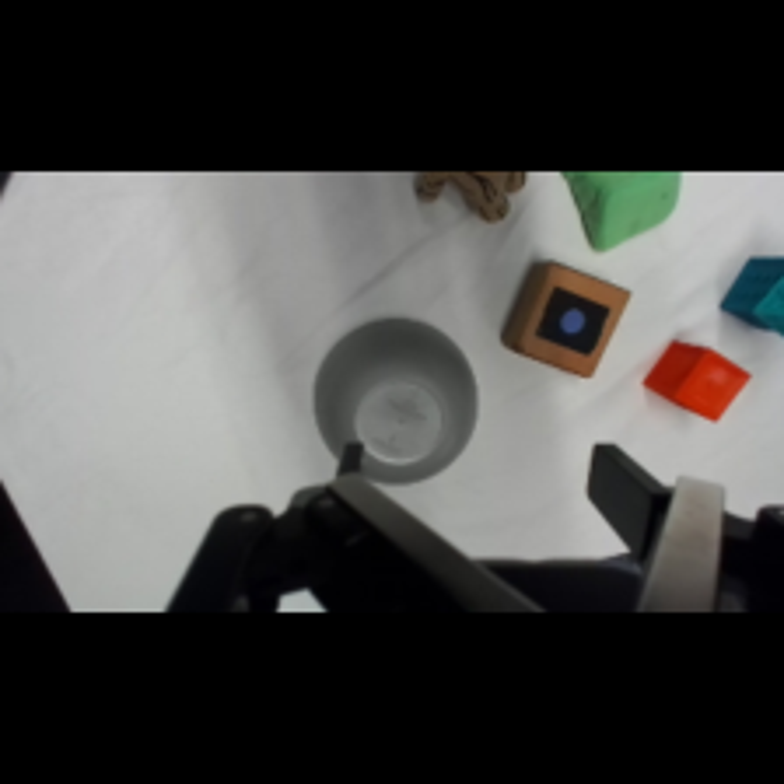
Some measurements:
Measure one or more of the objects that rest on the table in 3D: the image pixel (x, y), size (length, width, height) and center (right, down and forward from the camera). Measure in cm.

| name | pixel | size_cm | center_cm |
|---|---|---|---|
| gray metal bowl | [400, 390] | [16.2, 15.4, 6.9] | [0.9, 1.1, 42.3] |
| brown wooden block | [565, 316] | [9.5, 9.0, 3.8] | [16.9, -7.4, 42.7] |
| red block | [698, 379] | [6.3, 6.0, 5.4] | [31.1, -1.3, 44.2] |

